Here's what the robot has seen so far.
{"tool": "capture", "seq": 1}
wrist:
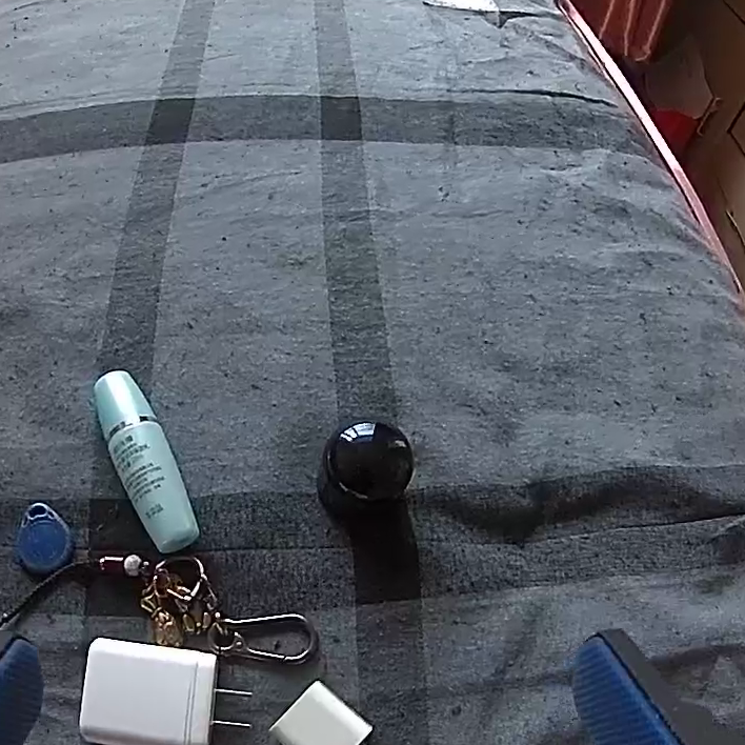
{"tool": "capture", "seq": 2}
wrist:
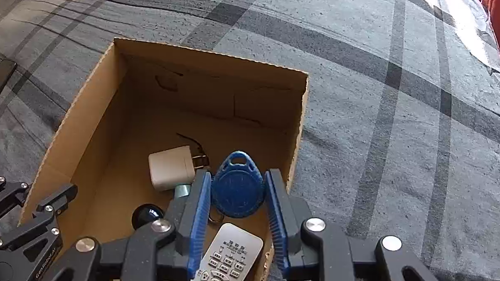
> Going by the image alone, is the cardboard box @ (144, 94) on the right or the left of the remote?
Left.
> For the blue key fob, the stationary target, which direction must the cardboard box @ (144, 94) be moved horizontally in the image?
Right.
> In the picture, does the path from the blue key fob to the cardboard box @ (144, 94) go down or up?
Up.
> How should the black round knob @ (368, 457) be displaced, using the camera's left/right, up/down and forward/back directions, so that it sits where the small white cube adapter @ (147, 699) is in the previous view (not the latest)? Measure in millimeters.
Left by 84 mm / down by 90 mm / back by 32 mm.
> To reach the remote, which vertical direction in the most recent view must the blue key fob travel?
Down.
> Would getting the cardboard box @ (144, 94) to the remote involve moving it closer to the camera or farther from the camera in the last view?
Closer.
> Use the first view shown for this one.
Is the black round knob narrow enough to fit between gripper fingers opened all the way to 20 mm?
No.
